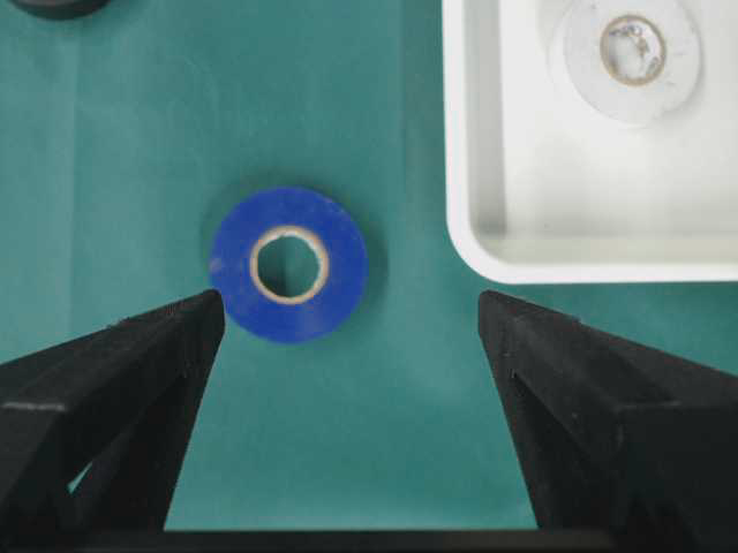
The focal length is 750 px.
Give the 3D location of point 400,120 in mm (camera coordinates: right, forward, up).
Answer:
(19, 380, 85)

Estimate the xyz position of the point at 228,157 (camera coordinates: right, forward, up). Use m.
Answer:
(-0.066, 0.366, 0.064)

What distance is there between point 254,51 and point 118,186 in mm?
94

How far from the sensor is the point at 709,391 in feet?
0.308

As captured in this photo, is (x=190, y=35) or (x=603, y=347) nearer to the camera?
(x=603, y=347)

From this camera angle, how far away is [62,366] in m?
0.103

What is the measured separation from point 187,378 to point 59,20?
0.289m

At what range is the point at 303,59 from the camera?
1.228 feet

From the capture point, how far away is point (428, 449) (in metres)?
0.373

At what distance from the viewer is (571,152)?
0.395 metres

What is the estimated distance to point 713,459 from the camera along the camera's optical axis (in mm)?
80

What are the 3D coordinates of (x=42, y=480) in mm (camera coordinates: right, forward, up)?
(-35, 81, -21)

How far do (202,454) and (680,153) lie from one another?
29.5cm

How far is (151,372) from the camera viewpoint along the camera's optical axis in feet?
0.369

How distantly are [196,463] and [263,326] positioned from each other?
0.073 metres

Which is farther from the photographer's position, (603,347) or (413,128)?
(413,128)

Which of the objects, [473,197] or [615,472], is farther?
[473,197]

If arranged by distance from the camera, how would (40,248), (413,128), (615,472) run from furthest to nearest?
(413,128), (40,248), (615,472)

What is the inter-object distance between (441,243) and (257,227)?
9.3cm

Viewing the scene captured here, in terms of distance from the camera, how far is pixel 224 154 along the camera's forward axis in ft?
1.199

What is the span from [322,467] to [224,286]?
3.94 inches

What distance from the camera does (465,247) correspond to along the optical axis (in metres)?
0.343

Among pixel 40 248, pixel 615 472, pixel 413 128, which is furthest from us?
pixel 413 128
